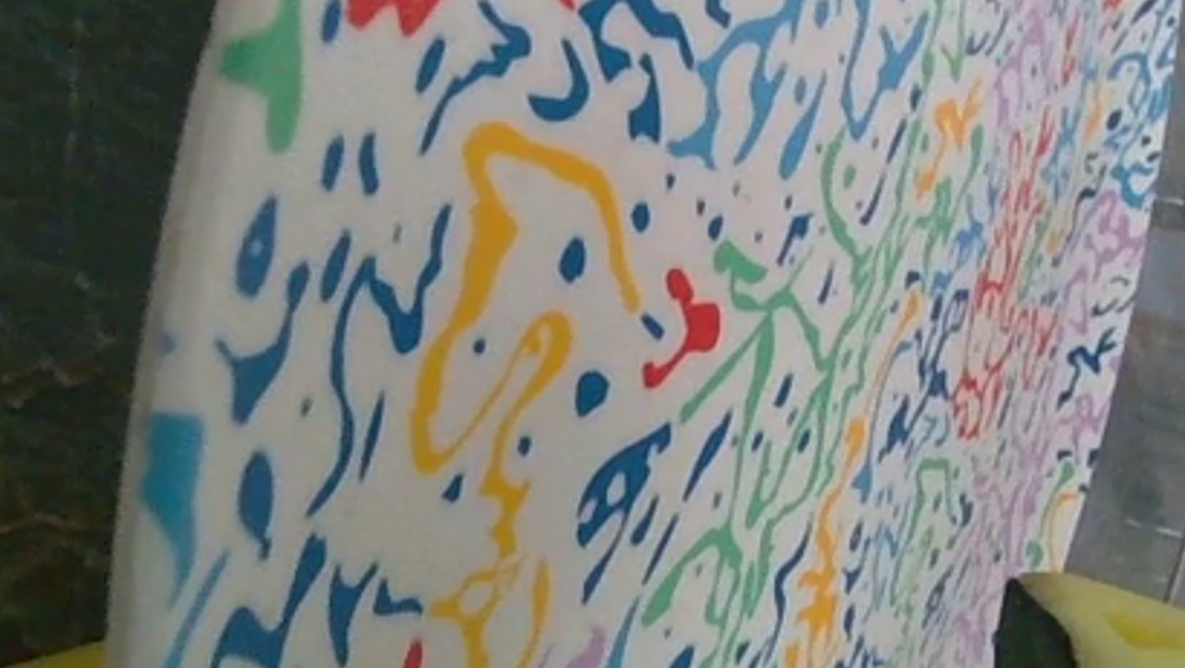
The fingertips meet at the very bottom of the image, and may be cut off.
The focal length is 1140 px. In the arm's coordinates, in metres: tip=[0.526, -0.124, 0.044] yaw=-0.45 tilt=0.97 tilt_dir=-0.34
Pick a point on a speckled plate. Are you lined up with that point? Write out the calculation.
Speckled plate: pixel (654, 235)
Going straight down, the gripper lands at: (568, 588)
Offset right in the image ≈ 0.014 m
Offset up in the image ≈ 0.029 m
Image right, in the arm's axes = (cos(yaw), sin(yaw)) = (cos(-0.45), sin(-0.45)) = (0.900, -0.435)
Image up, in the arm's axes = (-sin(yaw), cos(yaw)) = (0.435, 0.900)
Move = offset right × image right + offset up × image up = 0.014 × (0.900, -0.435) + 0.029 × (0.435, 0.900) = (0.025, 0.020) m
New position = tip + move = (0.526, -0.124) + (0.025, 0.020) = (0.551, -0.104) m
Distance to move = √(0.025² + 0.020²) = 0.032 m
Lined up (within 0.02 m)? 0.032 ≥ 0.02, so no
